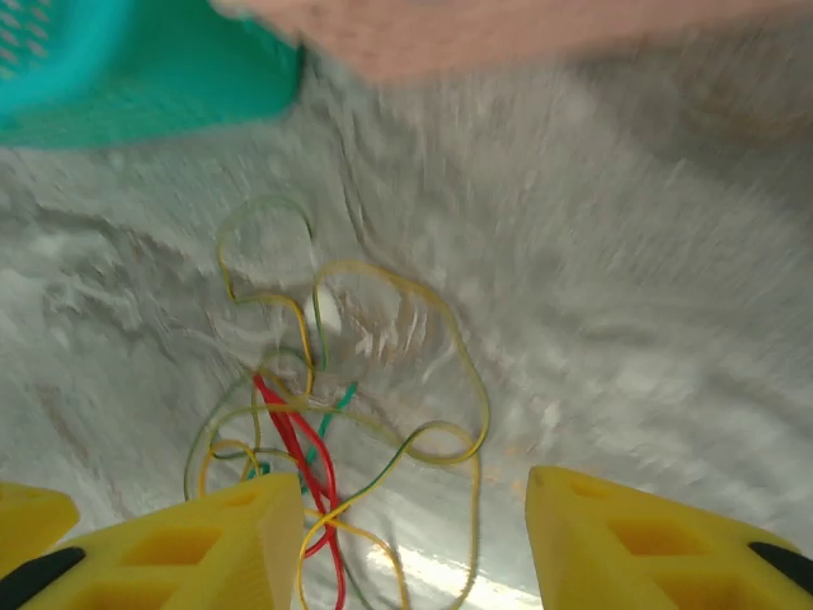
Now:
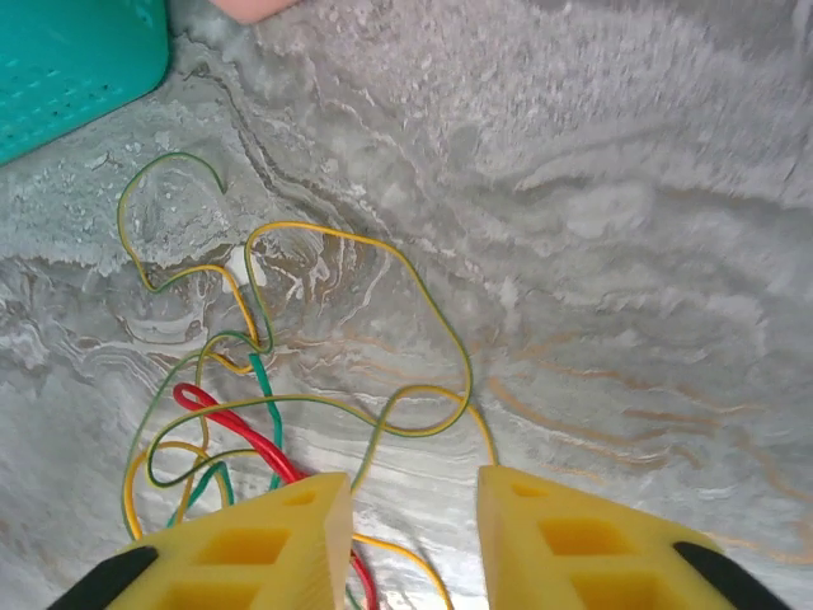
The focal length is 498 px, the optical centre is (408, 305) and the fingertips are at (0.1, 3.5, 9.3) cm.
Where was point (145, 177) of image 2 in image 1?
[253, 204]
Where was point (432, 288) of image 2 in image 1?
[486, 385]
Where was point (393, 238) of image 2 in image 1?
[461, 327]
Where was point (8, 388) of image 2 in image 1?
[104, 340]
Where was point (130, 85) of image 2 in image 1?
[254, 107]
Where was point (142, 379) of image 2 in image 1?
[218, 373]
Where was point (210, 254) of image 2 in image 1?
[297, 289]
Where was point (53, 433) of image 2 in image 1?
[136, 392]
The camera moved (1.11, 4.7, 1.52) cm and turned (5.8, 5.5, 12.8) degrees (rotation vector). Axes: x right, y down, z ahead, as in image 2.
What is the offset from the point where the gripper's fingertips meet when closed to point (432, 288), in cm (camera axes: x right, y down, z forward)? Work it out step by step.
In image 1: (486, 385)
Lens distortion: small
Corrected for the turn = (486, 385) rotated by (-5.8, -5.5, -12.8) degrees = (460, 422)
Disparity in y = 422 - 288 = 134 px
Pixels from centre = 422 - 305 = 117 px
Depth = (focal length * move down - pixels from centre * move ahead) / disparity = (498 * 4.7 - 117 * 1.52) / 134 = (2340.6 - 177.84) / 134 = 2162.76 / 134 = 16.1 cm
Right of the camera = (x - centre x) * depth / focal length = (432 - 408) * 16.1 / 498 = 0.8 cm
Down from the camera = (y - centre y) * depth / focal length = (288 - 305) * 16.1 / 498 = -0.5 cm
From the fingertips = (right, down, depth) - fingertips = (0.8, -0.5, 16.1) - (0.1, 3.5, 9.3) = (0.7, -4.0, 6.8) cm
Between the fingers? no
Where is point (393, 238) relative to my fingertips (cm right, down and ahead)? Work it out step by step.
In image 1: (461, 327)
Lens distortion: small
Corrected for the turn = (461, 327) rotated by (-5.8, -5.5, -12.8) degrees = (423, 370)
Disparity in y = 370 - 238 = 132 px
Pixels from centre = 370 - 305 = 65 px
Depth = (focal length * move down - pixels from centre * move ahead) / disparity = (498 * 4.7 - 65 * 1.52) / 132 = (2340.6 - 98.8) / 132 = 2241.8 / 132 = 17.0 cm
Right of the camera = (x - centre x) * depth / focal length = (393 - 408) * 17.0 / 498 = -0.5 cm
Down from the camera = (y - centre y) * depth / focal length = (238 - 305) * 17.0 / 498 = -2.3 cm
From the fingertips = (right, down, depth) - fingertips = (-0.5, -2.3, 17.0) - (0.1, 3.5, 9.3) = (-0.6, -5.8, 7.7) cm
Between the fingers? no
